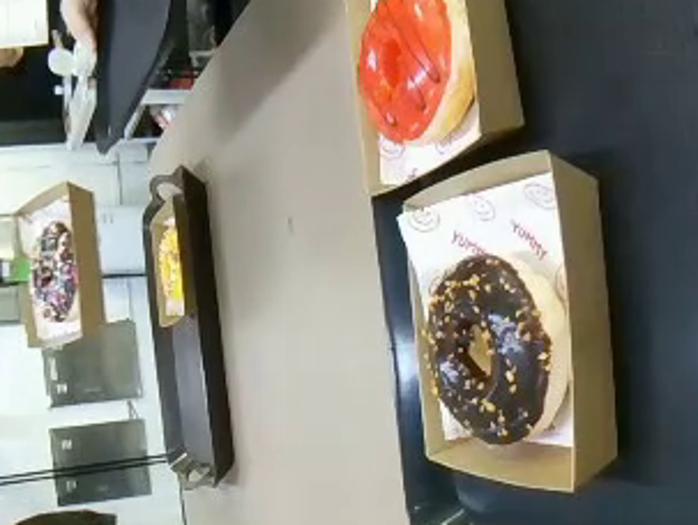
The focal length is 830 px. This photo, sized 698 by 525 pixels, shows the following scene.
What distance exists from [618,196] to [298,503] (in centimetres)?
50.4

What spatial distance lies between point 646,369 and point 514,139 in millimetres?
137

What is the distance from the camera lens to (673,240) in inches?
12.76

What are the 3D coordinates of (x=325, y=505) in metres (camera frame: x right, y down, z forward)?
(-0.019, 0.207, 0.693)

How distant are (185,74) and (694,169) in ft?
10.098

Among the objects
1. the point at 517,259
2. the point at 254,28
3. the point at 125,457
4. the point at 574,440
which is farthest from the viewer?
the point at 125,457

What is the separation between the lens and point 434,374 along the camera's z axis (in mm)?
432

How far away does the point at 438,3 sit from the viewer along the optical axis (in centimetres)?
42.3

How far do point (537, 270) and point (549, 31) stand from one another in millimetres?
119

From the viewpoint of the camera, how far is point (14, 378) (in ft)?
13.188

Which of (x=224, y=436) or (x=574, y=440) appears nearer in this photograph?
(x=574, y=440)

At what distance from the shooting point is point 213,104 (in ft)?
3.081

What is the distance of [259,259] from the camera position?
81.8cm

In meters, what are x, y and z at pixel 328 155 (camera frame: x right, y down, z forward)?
(-0.016, -0.084, 0.650)

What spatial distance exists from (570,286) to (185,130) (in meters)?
0.800

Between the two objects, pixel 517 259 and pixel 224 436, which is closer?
pixel 517 259

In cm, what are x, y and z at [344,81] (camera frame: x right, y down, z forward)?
(-0.3, -13.6, 61.6)

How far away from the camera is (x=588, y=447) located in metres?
0.343

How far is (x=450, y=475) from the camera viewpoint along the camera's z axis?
0.485 m

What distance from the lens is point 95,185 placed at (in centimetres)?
434.4

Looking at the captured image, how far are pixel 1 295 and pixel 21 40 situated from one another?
159.1cm

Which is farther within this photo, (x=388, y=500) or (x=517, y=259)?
(x=388, y=500)

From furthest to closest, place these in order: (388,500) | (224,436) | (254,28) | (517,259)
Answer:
(224,436), (254,28), (388,500), (517,259)
